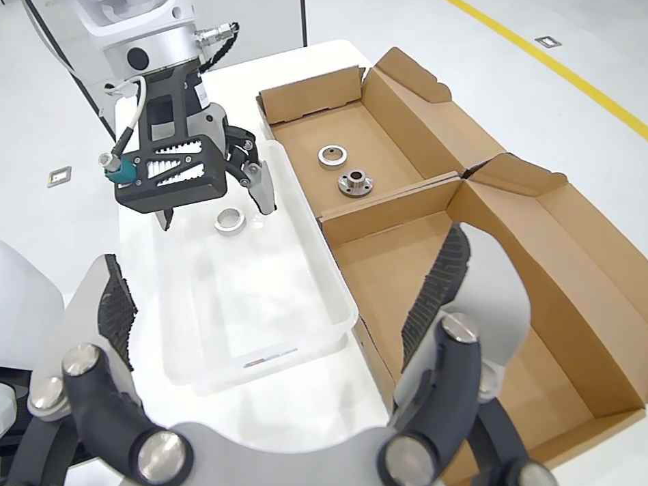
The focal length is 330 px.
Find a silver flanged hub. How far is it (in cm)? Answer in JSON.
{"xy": [354, 181], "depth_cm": 52.4}
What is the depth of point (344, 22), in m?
2.312
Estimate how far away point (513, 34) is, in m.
2.017
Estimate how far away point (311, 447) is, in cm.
34.7
